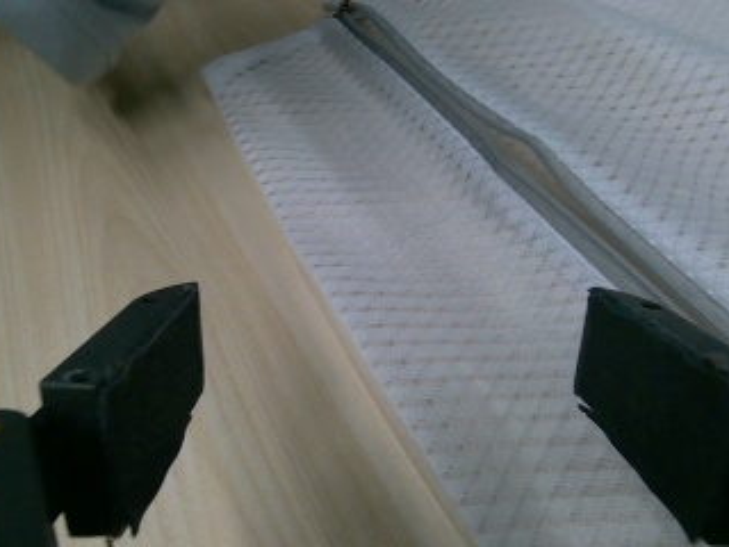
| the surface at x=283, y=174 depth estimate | 7.6 in |
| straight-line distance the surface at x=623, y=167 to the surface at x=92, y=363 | 6.9 in |
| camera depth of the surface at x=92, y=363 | 2.6 in |
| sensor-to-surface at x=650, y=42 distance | 8.6 in |
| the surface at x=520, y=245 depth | 6.5 in |
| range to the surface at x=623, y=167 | 6.9 in |
